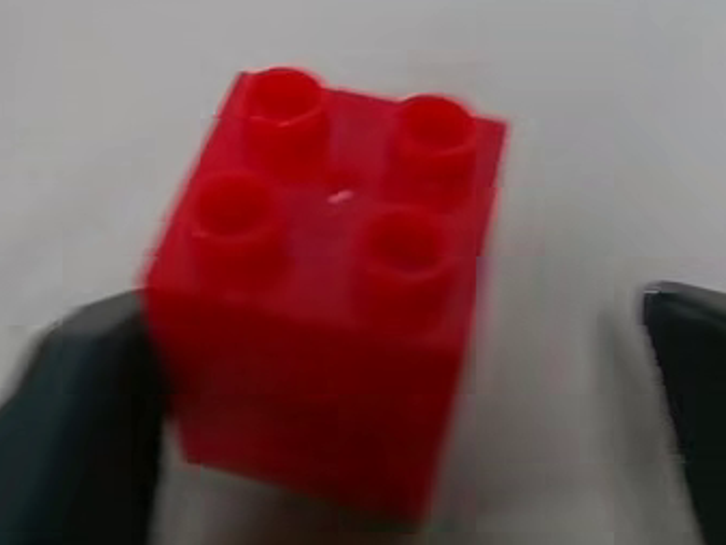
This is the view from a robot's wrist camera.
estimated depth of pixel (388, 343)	7 centimetres.
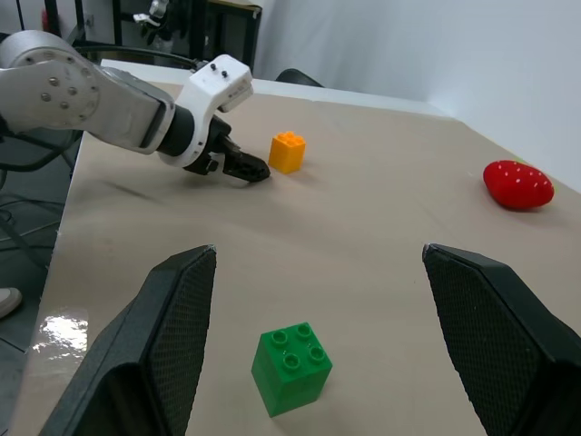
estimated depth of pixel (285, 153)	42 centimetres.
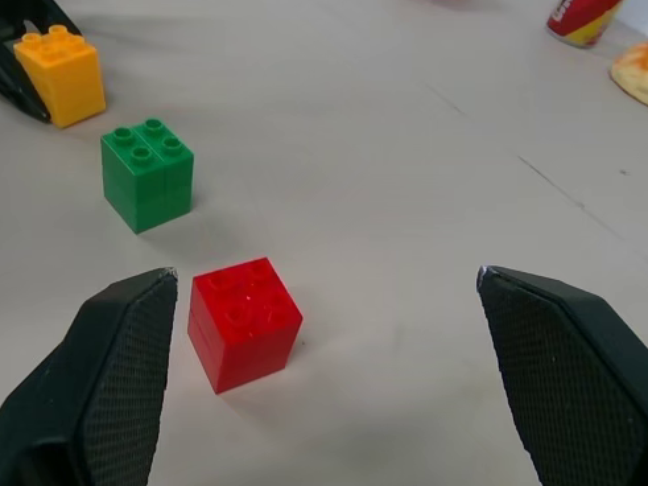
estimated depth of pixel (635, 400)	6 centimetres.
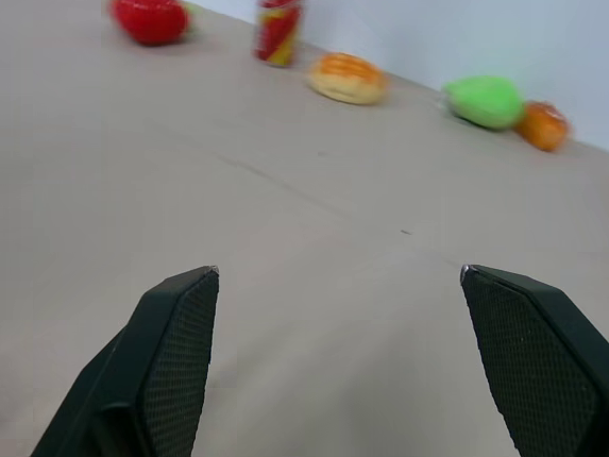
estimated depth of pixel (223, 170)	30 centimetres.
